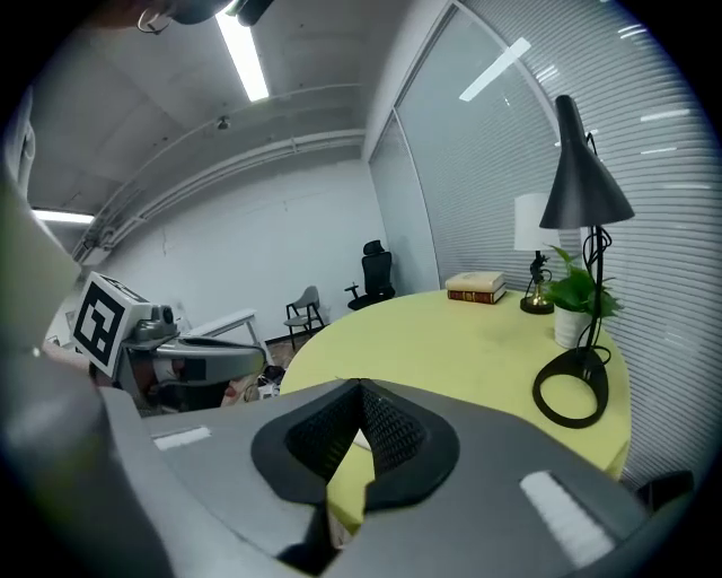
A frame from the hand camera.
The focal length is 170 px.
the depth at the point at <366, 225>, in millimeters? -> 2454 mm
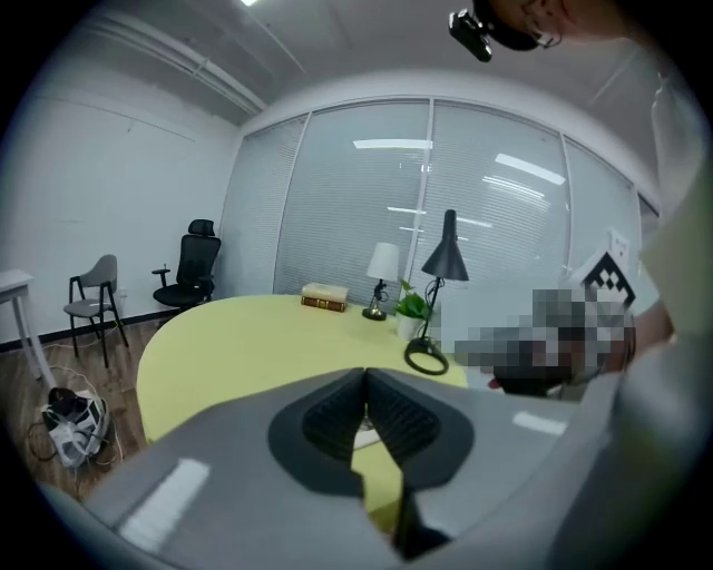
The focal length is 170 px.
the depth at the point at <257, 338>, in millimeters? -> 438 mm
